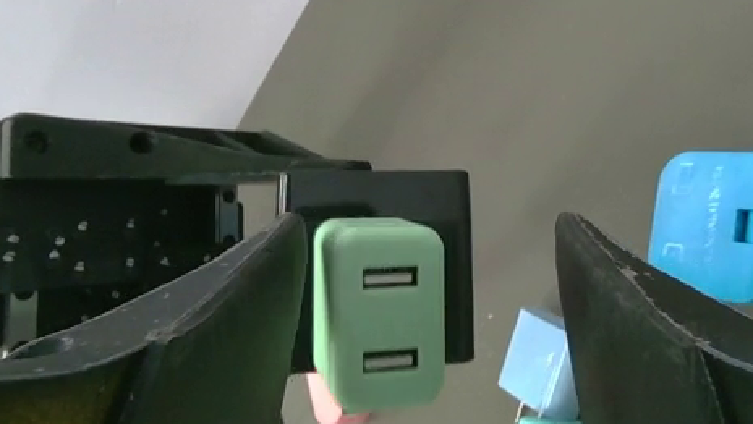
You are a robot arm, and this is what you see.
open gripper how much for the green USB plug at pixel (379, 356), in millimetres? 30 mm.
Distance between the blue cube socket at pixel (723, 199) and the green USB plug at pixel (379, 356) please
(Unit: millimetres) 192 mm.
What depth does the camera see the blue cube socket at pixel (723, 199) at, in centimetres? 27.5 cm.
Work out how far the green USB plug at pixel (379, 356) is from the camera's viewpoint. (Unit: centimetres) 14.1 cm.
